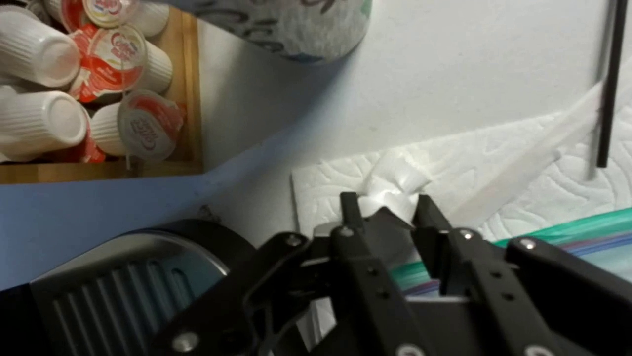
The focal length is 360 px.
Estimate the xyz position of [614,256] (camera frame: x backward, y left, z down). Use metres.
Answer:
(-0.155, -0.126, 0.033)

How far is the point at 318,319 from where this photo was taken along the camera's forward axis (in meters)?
0.190

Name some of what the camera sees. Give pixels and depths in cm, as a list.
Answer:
- paper towel (328, 191): 19.0 cm
- bag seal (577, 228): 15.9 cm

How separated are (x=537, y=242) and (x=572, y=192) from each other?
60mm

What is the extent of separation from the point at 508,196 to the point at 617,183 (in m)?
0.043

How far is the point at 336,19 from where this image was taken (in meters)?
0.135

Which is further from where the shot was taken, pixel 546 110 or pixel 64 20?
pixel 64 20

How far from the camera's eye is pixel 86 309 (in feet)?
0.623

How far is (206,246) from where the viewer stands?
17.5cm

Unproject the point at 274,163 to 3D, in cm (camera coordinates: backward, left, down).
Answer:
(-19.9, 2.5, -0.8)

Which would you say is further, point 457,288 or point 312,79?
point 312,79

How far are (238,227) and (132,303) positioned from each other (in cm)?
6.4

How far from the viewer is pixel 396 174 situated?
0.170 meters

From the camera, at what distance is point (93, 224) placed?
234 mm

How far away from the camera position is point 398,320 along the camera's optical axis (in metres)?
0.077

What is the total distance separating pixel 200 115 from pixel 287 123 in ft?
0.175

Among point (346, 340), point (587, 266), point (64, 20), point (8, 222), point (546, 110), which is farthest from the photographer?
point (8, 222)

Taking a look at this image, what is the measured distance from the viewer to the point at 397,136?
0.595 feet
